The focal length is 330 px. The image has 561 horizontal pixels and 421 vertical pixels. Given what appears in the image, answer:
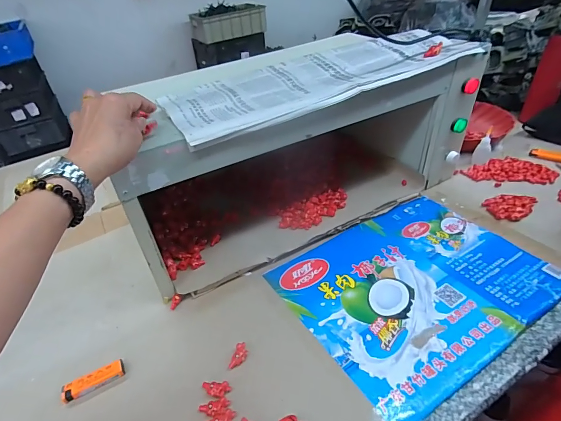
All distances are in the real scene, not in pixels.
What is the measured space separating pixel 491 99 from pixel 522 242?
54.1 centimetres

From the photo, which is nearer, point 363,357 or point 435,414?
point 435,414

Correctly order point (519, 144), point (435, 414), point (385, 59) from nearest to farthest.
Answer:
point (435, 414) < point (385, 59) < point (519, 144)

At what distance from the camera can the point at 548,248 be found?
61.1cm

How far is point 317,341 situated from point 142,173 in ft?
1.108

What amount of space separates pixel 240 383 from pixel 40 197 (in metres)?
0.336

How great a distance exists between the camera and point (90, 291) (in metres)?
0.580

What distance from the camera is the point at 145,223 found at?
465mm

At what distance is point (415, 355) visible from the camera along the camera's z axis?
0.468 meters

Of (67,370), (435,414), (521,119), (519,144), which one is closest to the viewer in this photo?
(435,414)

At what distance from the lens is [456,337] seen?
48.6 cm

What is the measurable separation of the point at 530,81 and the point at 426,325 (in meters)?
0.823

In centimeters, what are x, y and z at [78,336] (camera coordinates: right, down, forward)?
(-32.0, 19.9, 50.5)

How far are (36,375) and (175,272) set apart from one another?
24.6 centimetres

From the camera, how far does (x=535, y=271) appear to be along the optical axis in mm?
570

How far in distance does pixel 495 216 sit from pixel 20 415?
84.4cm

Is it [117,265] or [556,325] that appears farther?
[117,265]

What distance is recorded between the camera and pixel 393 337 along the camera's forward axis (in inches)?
19.32

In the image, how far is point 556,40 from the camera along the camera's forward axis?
0.861 m

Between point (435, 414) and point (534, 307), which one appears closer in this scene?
point (435, 414)

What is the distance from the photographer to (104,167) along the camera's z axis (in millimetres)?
311

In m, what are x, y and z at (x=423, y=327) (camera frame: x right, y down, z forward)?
(0.203, 0.168, 0.499)

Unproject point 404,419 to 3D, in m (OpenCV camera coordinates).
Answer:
(0.146, 0.250, 0.414)
